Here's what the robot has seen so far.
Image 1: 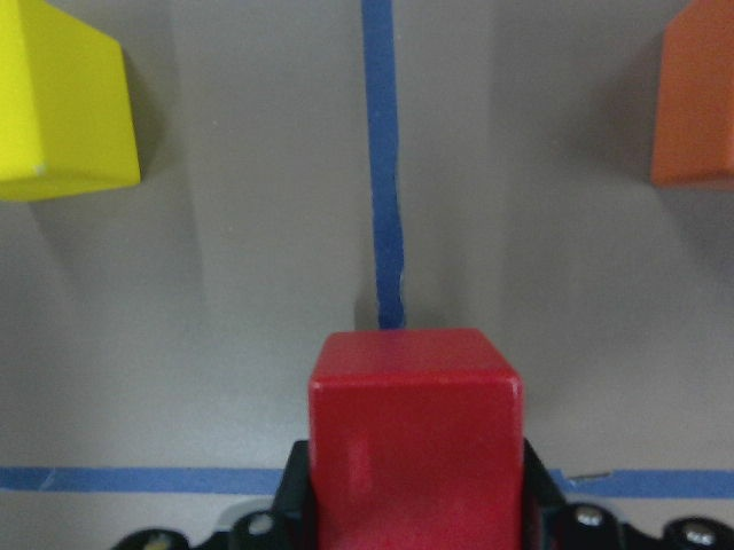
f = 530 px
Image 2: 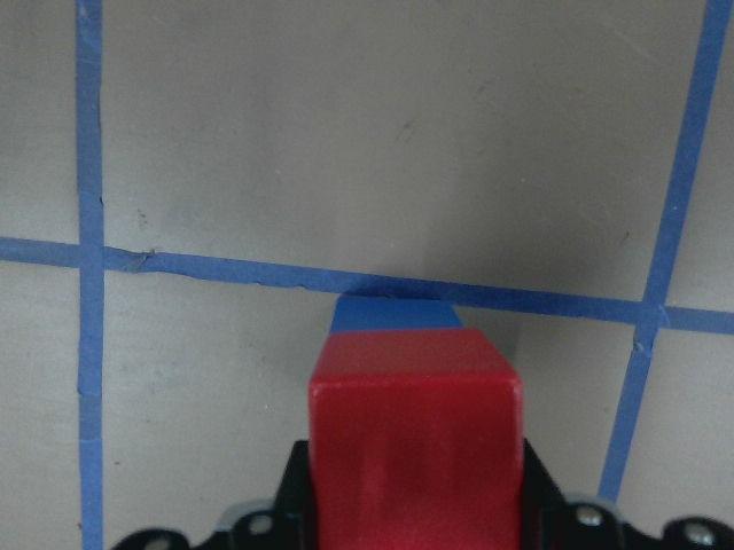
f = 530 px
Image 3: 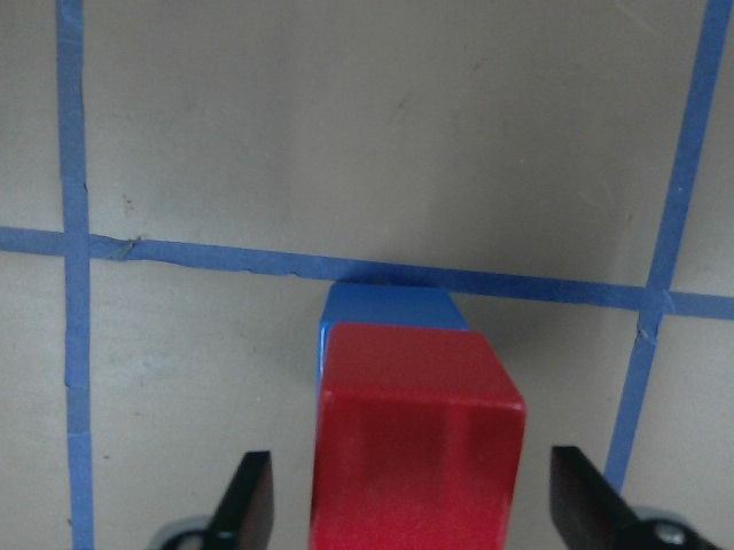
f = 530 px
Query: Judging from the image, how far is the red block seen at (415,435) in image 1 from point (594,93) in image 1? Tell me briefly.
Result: Estimated: 118 mm.
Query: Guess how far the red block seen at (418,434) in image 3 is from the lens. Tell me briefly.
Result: Roughly 125 mm from the viewpoint.
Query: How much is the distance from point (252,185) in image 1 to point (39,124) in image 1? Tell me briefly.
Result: 65 mm
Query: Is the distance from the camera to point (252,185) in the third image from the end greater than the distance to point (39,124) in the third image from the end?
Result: Yes
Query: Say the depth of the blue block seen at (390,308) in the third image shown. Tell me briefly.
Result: 188 mm.
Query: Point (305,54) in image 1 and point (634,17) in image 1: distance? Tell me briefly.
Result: Somewhere around 103 mm.
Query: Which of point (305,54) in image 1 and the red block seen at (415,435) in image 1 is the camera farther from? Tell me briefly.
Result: Point (305,54) in image 1, by depth.
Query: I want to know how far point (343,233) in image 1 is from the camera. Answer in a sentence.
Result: I'd say 181 mm.
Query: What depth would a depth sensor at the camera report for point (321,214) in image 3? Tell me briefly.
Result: 212 mm, roughly.
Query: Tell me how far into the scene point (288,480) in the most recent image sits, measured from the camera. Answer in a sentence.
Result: It's 240 mm away.
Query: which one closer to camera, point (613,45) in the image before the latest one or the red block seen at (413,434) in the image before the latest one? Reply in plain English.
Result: Should be the red block seen at (413,434) in the image before the latest one.
